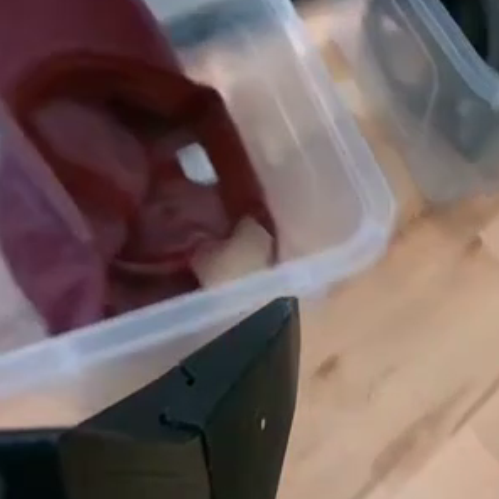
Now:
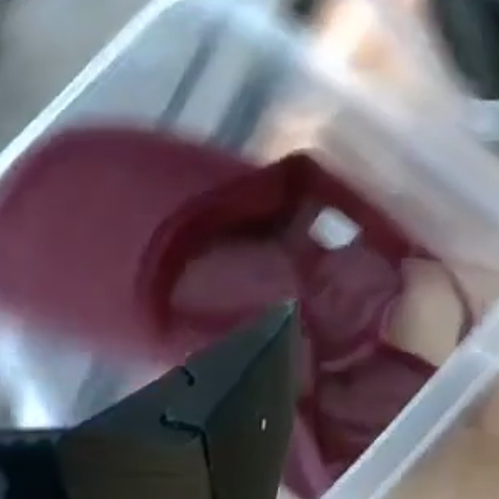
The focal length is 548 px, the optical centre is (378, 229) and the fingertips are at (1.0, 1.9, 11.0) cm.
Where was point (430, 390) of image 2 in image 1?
[191, 299]
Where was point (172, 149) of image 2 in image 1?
[123, 0]
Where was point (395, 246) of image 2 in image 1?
[246, 203]
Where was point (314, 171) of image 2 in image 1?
[216, 111]
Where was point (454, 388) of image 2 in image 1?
[212, 305]
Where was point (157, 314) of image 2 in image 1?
[16, 118]
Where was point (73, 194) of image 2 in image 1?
out of view
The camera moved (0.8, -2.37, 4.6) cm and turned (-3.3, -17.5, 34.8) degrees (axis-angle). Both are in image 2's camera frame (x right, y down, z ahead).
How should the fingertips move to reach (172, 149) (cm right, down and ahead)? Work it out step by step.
Match in image 1: (123, 0)
Lens distortion: small
Without the rotation = (123, 0) rotated by (3.3, 17.5, -34.8) degrees = (213, 116)
Disparity in x = 213 - 172 = 41 px
Pixels from centre = 213 - 378 = -165 px
Depth = (focal length * move right - pixels from centre * move ahead) / disparity = (548 * 0.8 - (-165) * 4.6) / 41 = (438.4 - (-759)) / 41 = 1197.4 / 41 = 29.2 cm
Right of the camera = (x - centre x) * depth / focal length = (172 - 378) * 29.2 / 548 = -11.0 cm
Down from the camera = (y - centre y) * depth / focal length = (149 - 229) * 29.2 / 548 = -4.3 cm
Offset = (right, down, depth) - fingertips = (-11.0, -4.3, 29.2) - (1.0, 1.9, 11.0) = (-12.0, -6.2, 18.2) cm
Is that point where the fingertips would close? no
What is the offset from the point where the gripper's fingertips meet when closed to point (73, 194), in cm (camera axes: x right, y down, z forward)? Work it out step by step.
Match in image 1: out of view, so can't triangulate
Estimated depth ~ 27.0 cm
Right of the camera ~ -15.2 cm
Down from the camera ~ -1.7 cm
Offset = (right, down, depth) - fingertips = (-15.2, -1.7, 27.0) - (1.0, 1.9, 11.0) = (-16.2, -3.6, 16.0) cm
Is that point where the fingertips would close? no
